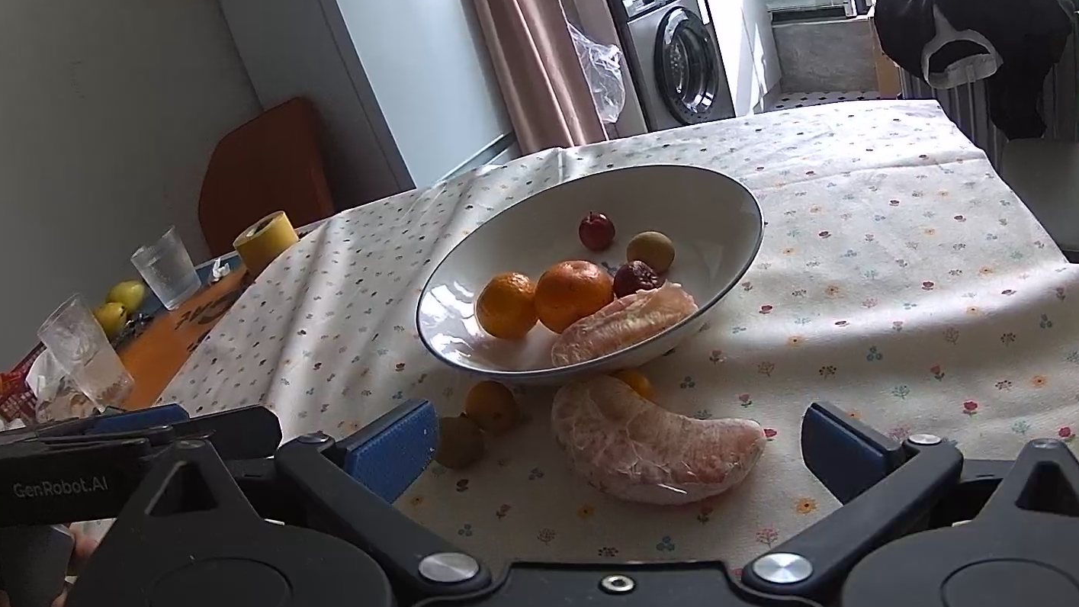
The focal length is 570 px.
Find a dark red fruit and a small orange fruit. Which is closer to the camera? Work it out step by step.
Dark red fruit: pixel (598, 230), depth: about 38.2 cm
Small orange fruit: pixel (505, 313), depth: about 31.2 cm
Depths: 31.2 < 38.2
Closer: small orange fruit
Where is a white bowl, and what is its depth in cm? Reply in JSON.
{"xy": [708, 213], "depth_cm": 35.0}
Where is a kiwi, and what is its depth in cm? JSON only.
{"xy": [458, 451], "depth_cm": 25.4}
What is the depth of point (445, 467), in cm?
26.0
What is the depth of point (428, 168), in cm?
115.5
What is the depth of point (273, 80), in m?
1.17
